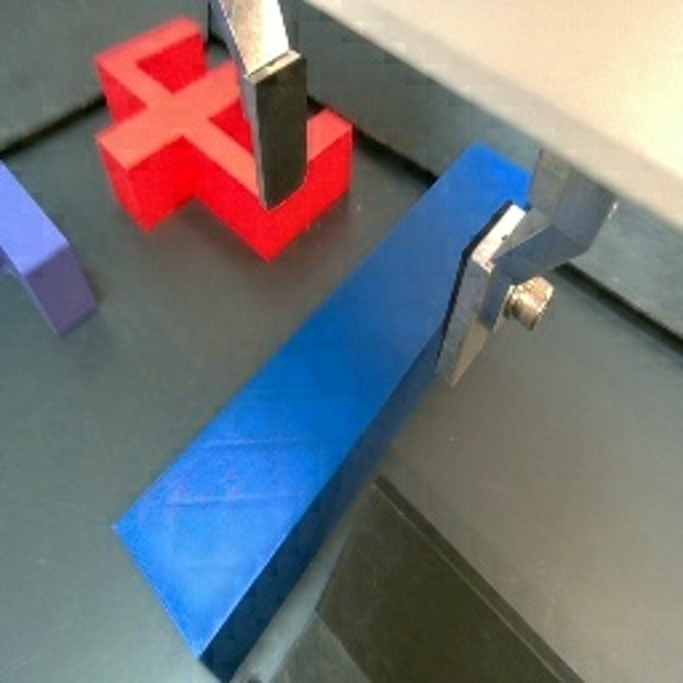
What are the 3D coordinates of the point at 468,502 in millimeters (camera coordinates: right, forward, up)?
(51, 158, -45)

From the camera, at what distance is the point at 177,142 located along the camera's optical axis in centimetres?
22.0

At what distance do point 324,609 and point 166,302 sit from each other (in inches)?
5.17

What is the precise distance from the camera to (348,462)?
0.13 metres

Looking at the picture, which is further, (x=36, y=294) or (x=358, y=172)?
(x=358, y=172)

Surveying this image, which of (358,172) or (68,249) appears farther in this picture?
(358,172)

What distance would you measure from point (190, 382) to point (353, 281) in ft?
0.26

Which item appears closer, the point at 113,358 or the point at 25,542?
the point at 25,542

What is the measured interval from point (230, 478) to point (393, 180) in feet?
0.60

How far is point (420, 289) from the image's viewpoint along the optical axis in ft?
0.52

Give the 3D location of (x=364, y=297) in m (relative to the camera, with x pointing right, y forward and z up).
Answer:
(0.011, 0.157, 0.013)

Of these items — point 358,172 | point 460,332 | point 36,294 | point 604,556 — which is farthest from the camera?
point 358,172

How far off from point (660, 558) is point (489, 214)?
11.7 cm

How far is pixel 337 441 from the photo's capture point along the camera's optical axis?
0.418ft

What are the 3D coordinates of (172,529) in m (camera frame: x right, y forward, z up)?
(-0.044, 0.113, -0.038)

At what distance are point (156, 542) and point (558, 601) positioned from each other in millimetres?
131

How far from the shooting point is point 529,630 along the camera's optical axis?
0.10 meters

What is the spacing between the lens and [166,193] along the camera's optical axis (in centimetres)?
22.8

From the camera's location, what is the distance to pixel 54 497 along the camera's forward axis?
15.5 cm

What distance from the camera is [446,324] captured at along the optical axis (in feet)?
0.44

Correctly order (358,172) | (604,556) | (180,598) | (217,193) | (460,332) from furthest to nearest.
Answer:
(358,172)
(217,193)
(604,556)
(460,332)
(180,598)

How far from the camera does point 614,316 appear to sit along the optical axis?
206mm

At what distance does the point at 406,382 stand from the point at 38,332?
0.555ft
